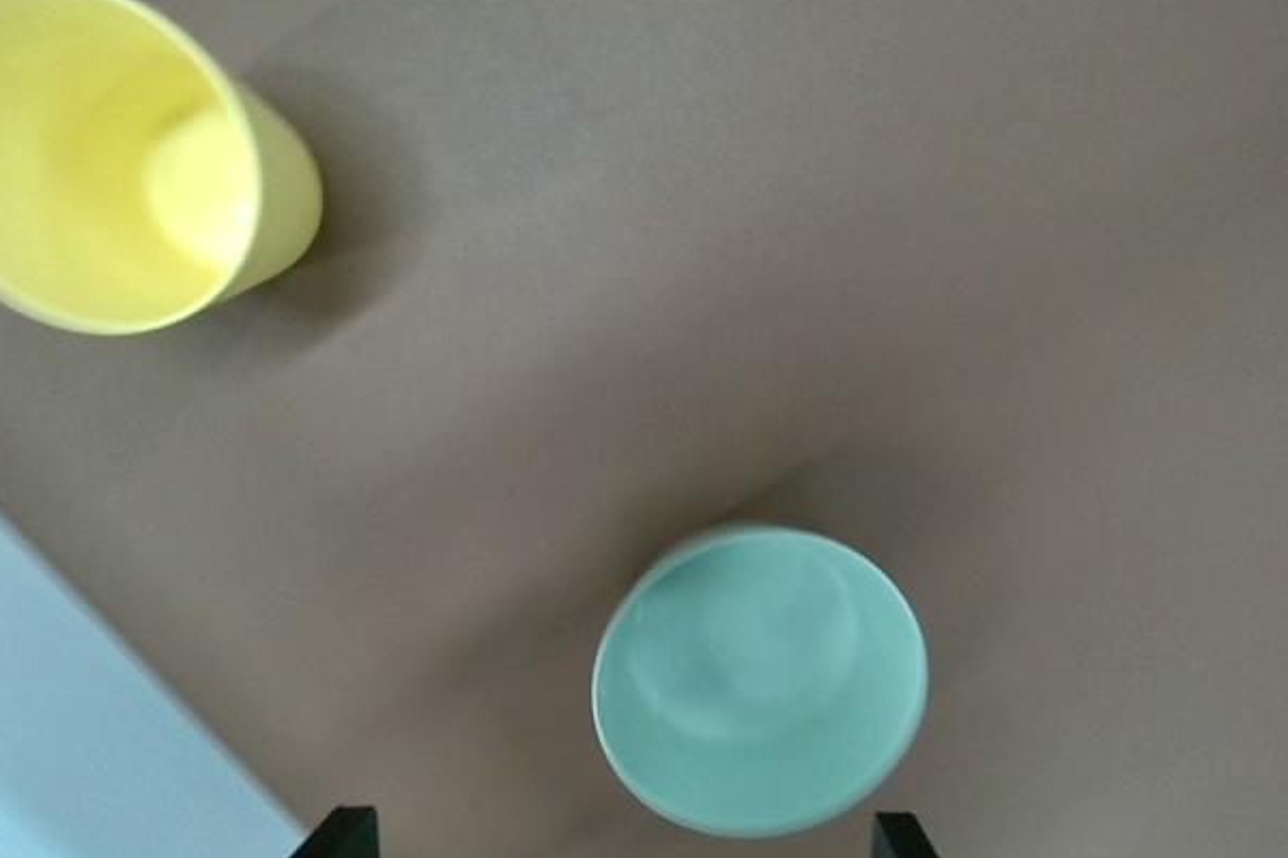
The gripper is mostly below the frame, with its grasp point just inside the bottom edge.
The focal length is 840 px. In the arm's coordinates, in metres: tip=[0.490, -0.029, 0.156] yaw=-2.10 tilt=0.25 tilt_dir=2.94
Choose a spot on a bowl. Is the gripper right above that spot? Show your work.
Bowl: at (762, 684)
Spot straight below the gripper: (617, 537)
Gap right in the image ≈ 0.057 m
Gap up in the image ≈ -0.068 m
Image right, in the arm's axes = (cos(yaw), sin(yaw)) = (cos(-2.10), sin(-2.10)) = (-0.505, -0.863)
Image up, in the arm's axes = (-sin(yaw), cos(yaw)) = (0.863, -0.505)
Move = gap right × image right + gap up × image up = 0.057 × (-0.505, -0.863) + (-0.068) × (0.863, -0.505) = (-0.087, -0.015) m
Target = tip + move = (0.490, -0.029) + (-0.087, -0.015) = (0.403, -0.044) m
Length of the move = √((-0.087)² + (-0.015)²) = 0.088 m
Lined up (within 0.02 m)? 0.088 ≥ 0.02, so no
